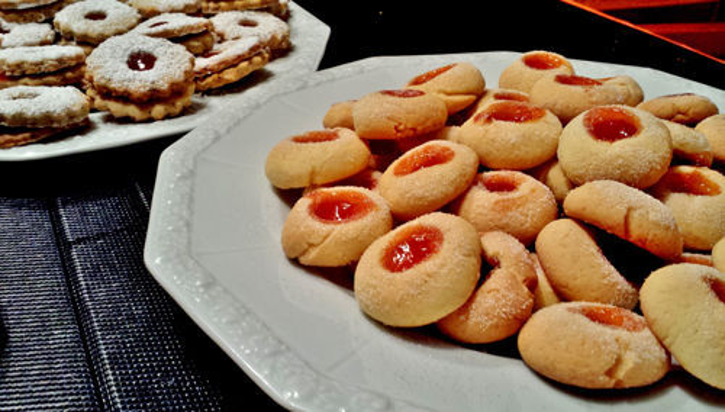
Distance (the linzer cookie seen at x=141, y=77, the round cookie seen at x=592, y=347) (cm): 21.3
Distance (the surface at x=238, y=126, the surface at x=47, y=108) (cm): 7.7
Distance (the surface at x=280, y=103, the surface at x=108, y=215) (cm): 7.6
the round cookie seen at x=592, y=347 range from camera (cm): 21.2
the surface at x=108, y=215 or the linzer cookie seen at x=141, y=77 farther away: linzer cookie seen at x=141, y=77
